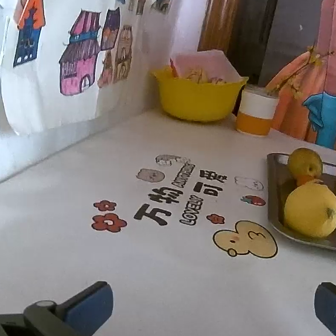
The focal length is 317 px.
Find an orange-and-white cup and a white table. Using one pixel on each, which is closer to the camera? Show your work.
Orange-and-white cup: at (256, 113), depth ≈ 63.9 cm
White table: at (41, 219), depth ≈ 23.9 cm
Comparison: 23.9 < 63.9
Closer: white table
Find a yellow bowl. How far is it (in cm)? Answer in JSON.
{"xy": [197, 98], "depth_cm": 60.6}
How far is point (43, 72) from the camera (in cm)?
28.7
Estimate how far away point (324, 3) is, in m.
0.798
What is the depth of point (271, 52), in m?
0.898
